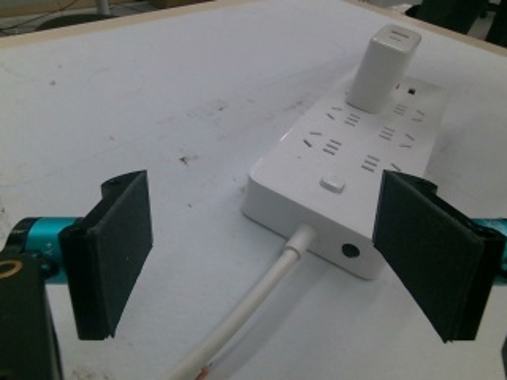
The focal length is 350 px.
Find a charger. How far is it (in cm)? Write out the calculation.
Pixel: (385, 67)
Edge pixels: (359, 108), (402, 27)
Size in the image = √((402 − 359)² + (108 − 27)²) = 92 px
True size ≈ 6.4 cm
Distance = focal length × true size / size in the image = 350 × 6.4 / 92 = 24.3 cm
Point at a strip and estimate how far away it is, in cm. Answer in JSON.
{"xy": [349, 159], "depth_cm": 21.1}
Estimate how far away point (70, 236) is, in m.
0.07
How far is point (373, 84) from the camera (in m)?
0.24
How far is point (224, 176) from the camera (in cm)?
23.3
